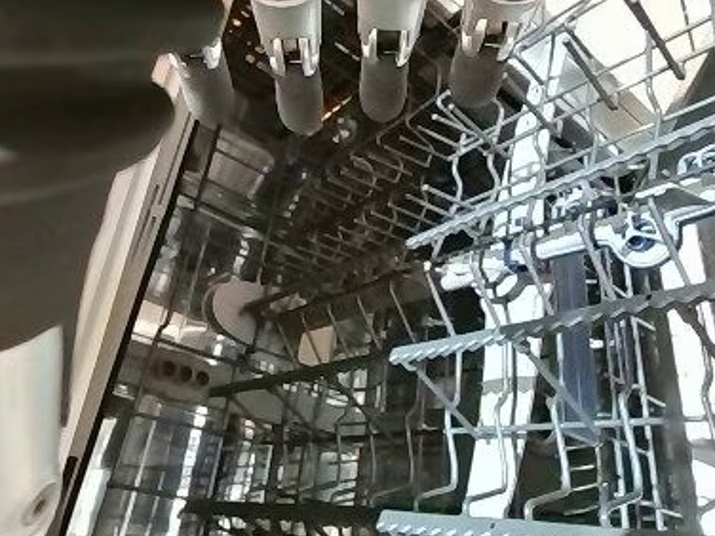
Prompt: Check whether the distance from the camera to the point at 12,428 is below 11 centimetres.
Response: Yep.

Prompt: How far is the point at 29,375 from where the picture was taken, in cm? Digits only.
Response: 6.2

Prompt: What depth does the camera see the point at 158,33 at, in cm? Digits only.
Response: 5.7

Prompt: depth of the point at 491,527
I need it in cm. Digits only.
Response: 27.0

